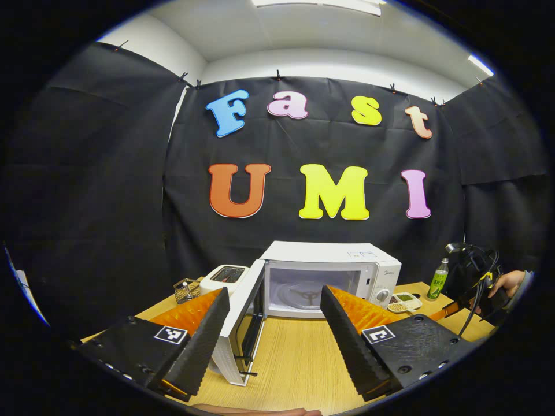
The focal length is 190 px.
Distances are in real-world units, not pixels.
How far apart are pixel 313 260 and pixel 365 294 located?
196 millimetres

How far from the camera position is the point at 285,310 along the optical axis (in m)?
0.476

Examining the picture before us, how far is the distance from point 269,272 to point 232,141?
2.381 feet

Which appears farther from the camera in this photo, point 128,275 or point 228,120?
point 228,120

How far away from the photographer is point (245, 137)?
85.8cm

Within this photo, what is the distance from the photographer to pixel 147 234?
71.9cm

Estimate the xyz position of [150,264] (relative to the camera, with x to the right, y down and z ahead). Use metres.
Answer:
(-0.629, 0.313, 0.717)

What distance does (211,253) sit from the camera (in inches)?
32.48

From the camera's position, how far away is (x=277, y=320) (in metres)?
0.469

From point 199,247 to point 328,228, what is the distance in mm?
627

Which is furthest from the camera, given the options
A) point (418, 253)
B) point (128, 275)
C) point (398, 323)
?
point (418, 253)

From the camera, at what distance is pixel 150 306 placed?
0.654 meters

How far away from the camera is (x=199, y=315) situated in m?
0.092

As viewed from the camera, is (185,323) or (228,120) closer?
(185,323)

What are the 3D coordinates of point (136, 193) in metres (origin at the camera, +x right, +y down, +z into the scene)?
(-0.646, -0.077, 0.666)

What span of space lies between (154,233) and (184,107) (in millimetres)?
832

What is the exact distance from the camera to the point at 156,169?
2.512 ft

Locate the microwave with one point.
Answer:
[328, 277]
